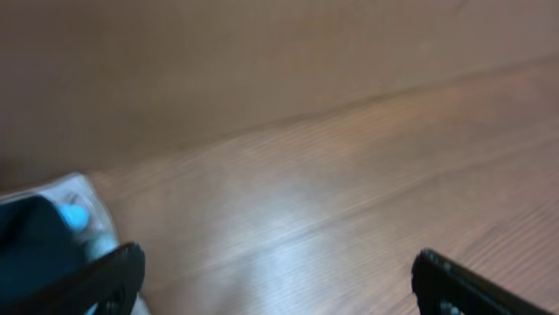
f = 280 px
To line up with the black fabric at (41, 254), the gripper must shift left.
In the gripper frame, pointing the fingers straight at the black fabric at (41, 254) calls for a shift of 0.182 metres to the left and 0.088 metres down.
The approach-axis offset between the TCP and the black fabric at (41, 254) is 0.089 metres.
